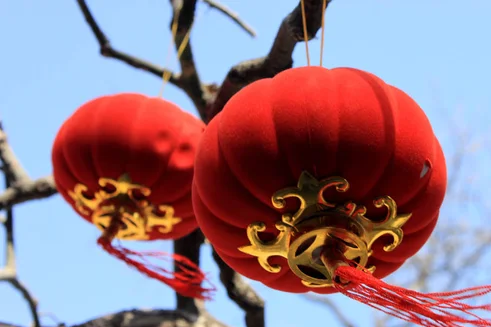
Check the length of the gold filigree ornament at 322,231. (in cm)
10.6

